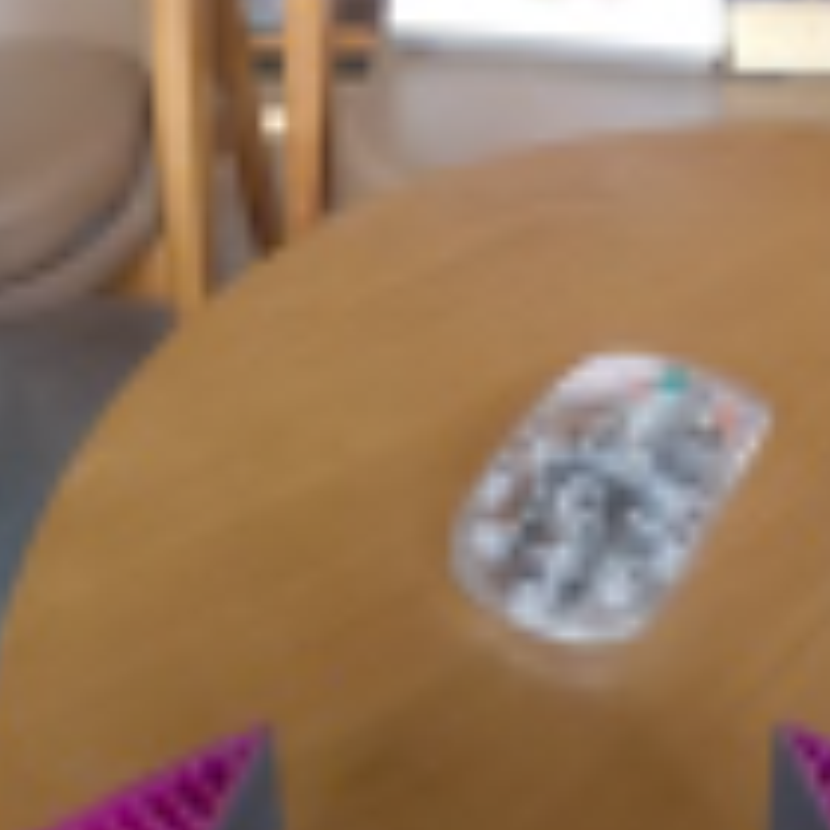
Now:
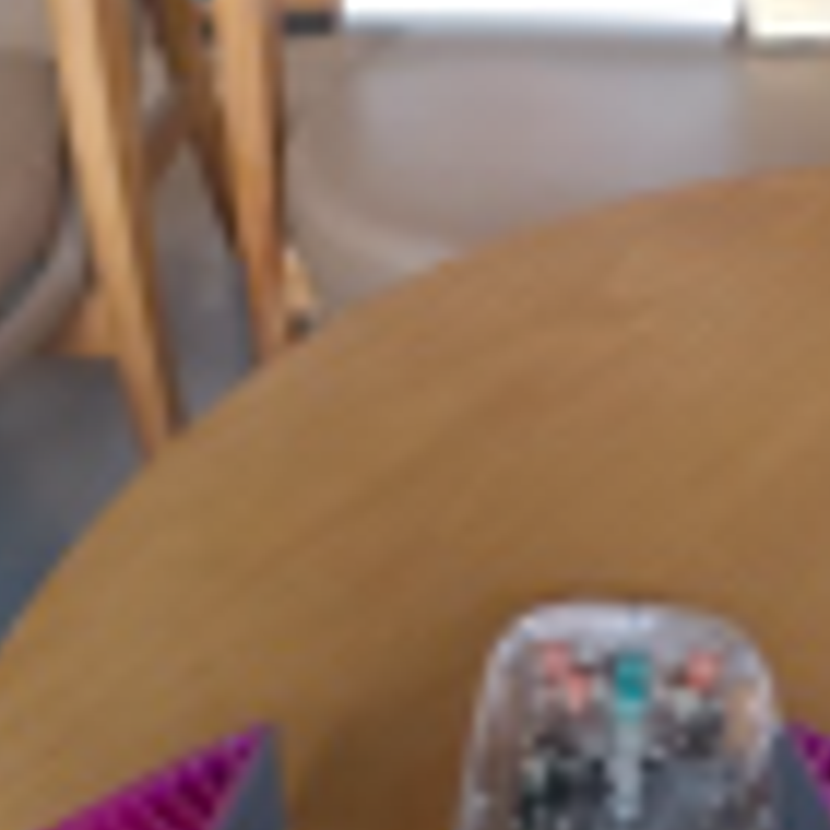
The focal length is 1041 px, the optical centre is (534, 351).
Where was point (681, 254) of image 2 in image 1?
[652, 167]
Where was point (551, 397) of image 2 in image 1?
[553, 234]
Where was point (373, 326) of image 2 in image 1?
[427, 191]
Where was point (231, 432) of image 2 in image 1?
[325, 242]
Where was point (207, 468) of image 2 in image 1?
[309, 259]
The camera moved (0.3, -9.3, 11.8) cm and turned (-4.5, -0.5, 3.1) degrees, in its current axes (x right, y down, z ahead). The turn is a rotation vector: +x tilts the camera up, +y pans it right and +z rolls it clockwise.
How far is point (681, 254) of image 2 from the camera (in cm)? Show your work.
Same point in image 1: (652, 167)
Lens distortion: small
Without the rotation = (652, 167) rotated by (4.5, 0.5, -3.1) degrees = (651, 75)
Shift in y = 75 - 254 = -179 px
Pixels from centre = 75 - 351 = -276 px
Depth = (focal length × move down - pixels from centre × move ahead) / shift = (1041 × (-9.3) - (-276) × 11.8) / (-179) = (-9681.3 - (-3256.8)) / (-179) = -6424.5 / (-179) = 35.9 cm
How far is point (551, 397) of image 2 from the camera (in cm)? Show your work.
Same point in image 1: (553, 234)
Lens distortion: small
Without the rotation = (553, 234) rotated by (4.5, 0.5, -3.1) degrees = (554, 149)
Shift in y = 149 - 397 = -248 px
Pixels from centre = 149 - 351 = -202 px
Depth = (focal length × move down - pixels from centre × move ahead) / shift = (1041 × (-9.3) - (-202) × 11.8) / (-248) = (-9681.3 - (-2383.6)) / (-248) = -7297.7 / (-248) = 29.4 cm
